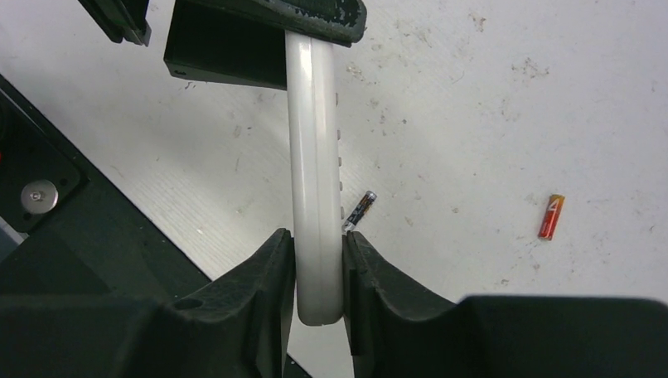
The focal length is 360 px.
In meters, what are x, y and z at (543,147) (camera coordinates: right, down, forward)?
(0.200, -0.039, 0.346)

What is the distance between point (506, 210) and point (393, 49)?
0.185 meters

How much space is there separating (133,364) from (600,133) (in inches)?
16.93

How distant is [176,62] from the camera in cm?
16.2

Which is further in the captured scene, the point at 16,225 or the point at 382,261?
the point at 16,225

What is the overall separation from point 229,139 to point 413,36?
0.200 m

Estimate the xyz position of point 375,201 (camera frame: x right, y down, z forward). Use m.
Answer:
(0.038, 0.012, 0.327)

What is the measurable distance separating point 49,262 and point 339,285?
0.991ft

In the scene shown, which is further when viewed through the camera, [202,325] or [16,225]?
[16,225]

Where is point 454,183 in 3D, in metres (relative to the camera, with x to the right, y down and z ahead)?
(0.111, -0.005, 0.335)

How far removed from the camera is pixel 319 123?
12.0cm

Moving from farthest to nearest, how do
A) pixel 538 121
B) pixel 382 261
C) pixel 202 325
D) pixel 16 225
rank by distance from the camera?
pixel 538 121
pixel 16 225
pixel 382 261
pixel 202 325

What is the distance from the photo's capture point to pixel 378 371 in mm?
65

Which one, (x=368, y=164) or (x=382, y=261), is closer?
(x=382, y=261)

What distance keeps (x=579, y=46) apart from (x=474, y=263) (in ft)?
0.793

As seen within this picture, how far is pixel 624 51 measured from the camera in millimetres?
365

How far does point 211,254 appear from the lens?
0.310 metres

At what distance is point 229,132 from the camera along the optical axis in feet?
1.061

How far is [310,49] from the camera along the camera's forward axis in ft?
0.396

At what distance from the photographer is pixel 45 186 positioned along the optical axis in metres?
0.297

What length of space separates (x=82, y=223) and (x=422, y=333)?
0.345m

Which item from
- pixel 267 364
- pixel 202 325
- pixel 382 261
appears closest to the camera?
pixel 202 325

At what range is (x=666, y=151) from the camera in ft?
1.169
